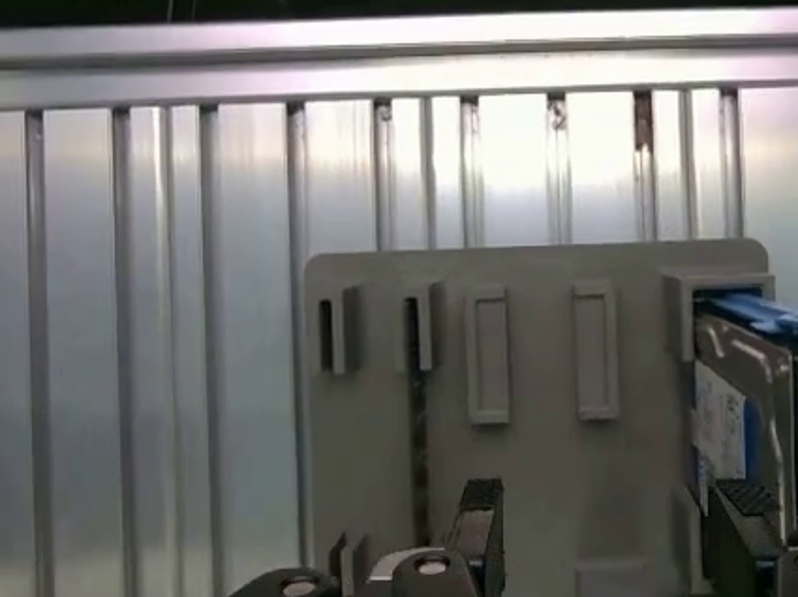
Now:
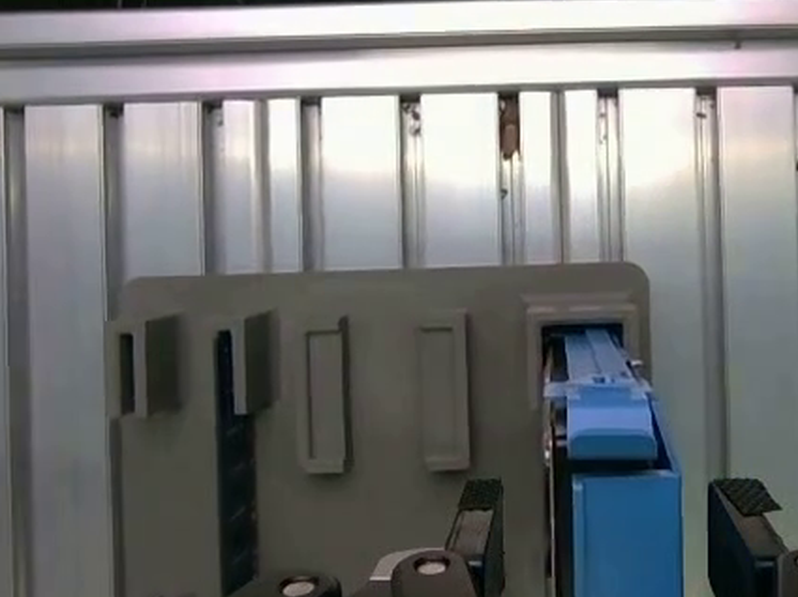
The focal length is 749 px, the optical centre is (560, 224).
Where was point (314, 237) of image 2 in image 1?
[472, 219]
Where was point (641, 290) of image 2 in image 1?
[761, 263]
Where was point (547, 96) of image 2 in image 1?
[675, 94]
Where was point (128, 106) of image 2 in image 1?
[309, 103]
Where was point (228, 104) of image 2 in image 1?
[396, 102]
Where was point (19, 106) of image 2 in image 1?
[213, 104]
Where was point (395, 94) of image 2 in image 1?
[543, 93]
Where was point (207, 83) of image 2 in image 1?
[378, 83]
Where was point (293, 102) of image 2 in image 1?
[454, 100]
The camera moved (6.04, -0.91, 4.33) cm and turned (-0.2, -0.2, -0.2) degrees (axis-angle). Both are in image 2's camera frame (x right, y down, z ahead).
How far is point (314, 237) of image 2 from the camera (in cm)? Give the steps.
Match in image 1: (472, 219)
Lens distortion: small
Without the rotation = (472, 219) rotated by (0.2, 0.2, 0.2) degrees = (475, 216)
Shift in x = 475 - 314 = 161 px
Pixels from centre = 475 - 560 = -85 px
Depth = (focal length · move right - pixels from centre · move ahead) / shift = (749 · 6.04 - (-85) · 4.33) / 161 = (4523.96 - (-368.05)) / 161 = 4892.01 / 161 = 30.4 cm
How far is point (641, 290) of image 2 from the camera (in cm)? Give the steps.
Match in image 1: (761, 263)
Lens distortion: small
Without the rotation = (761, 263) rotated by (0.2, 0.2, 0.2) degrees = (764, 261)
Shift in x = 764 - 641 = 123 px
Pixels from centre = 764 - 560 = 204 px
Depth = (focal length · move right - pixels from centre · move ahead) / shift = (749 · 6.04 - 204 · 4.33) / 123 = (4523.96 - 883.32) / 123 = 3640.64 / 123 = 29.6 cm
